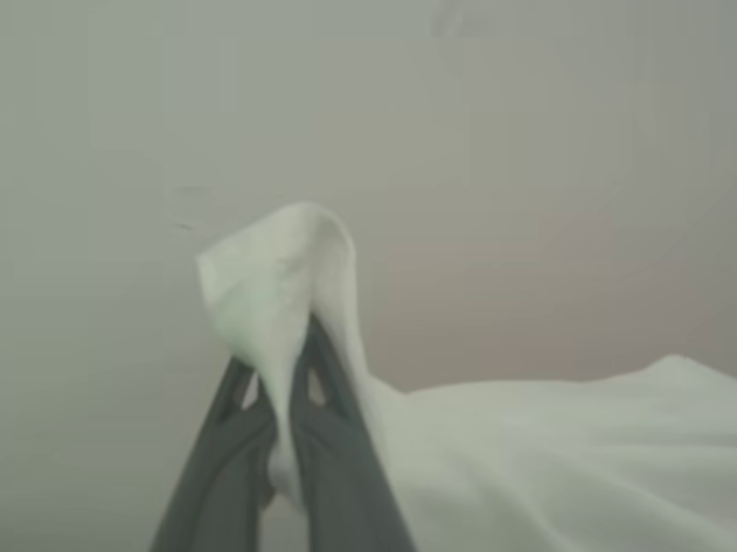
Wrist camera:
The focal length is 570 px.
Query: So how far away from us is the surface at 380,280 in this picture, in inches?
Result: about 12.5 in
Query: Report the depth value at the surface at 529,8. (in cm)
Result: about 26.4 cm
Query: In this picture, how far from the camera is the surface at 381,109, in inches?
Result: about 10.9 in
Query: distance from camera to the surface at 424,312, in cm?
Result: about 32.6 cm
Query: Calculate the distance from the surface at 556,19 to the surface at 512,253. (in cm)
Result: about 11.4 cm
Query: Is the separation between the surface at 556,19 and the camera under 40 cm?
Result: yes
